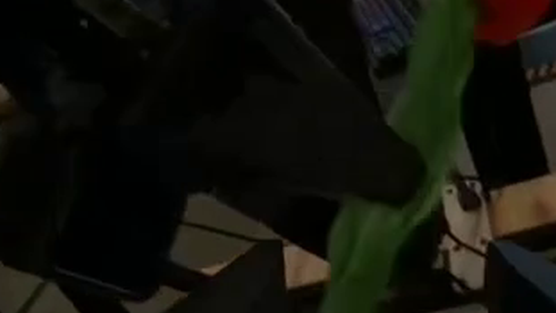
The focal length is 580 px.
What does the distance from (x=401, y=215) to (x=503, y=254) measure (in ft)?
0.11

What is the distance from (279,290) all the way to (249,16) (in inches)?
3.19

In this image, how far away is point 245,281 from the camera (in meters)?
0.09

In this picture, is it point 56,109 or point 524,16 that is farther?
point 56,109

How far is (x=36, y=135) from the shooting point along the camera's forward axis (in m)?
0.18

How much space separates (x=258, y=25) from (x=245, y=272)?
80 mm

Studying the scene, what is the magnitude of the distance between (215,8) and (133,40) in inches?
0.92

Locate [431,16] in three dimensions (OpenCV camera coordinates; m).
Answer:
(0.035, -0.031, 0.128)

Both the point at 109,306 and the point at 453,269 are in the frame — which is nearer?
the point at 453,269

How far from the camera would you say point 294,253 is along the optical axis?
0.78 metres

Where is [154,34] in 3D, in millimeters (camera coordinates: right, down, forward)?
(-32, -32, 155)

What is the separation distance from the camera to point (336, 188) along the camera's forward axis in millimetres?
132

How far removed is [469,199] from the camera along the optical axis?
70.4 cm

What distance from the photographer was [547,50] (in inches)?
103.52

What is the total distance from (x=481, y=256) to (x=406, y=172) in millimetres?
532

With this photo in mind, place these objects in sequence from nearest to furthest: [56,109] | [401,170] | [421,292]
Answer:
[401,170], [56,109], [421,292]

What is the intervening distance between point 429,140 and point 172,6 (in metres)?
0.08

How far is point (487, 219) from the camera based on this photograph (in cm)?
65.9

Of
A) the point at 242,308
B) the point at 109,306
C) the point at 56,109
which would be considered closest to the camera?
the point at 242,308

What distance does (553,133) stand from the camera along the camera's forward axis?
2.12m

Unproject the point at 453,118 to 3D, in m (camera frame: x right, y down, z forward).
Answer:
(0.040, -0.008, 0.128)

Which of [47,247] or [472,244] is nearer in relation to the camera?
[47,247]

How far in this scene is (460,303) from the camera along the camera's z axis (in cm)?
59.2
